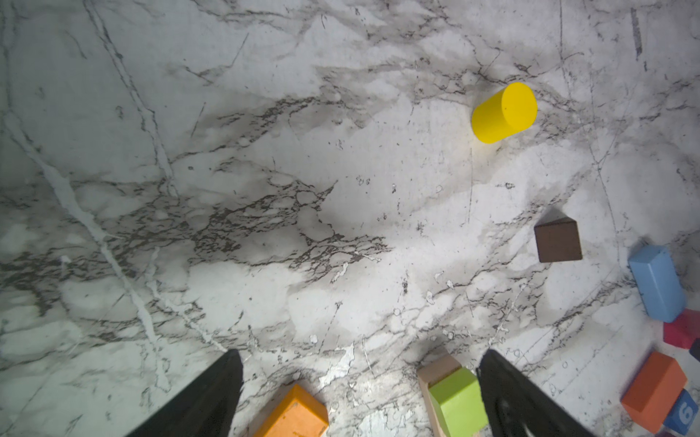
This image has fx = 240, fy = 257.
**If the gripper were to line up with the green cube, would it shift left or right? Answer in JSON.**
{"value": "right"}

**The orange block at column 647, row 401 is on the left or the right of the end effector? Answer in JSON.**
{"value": "right"}

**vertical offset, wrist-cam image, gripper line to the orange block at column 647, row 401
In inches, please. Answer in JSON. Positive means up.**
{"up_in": -5.5}

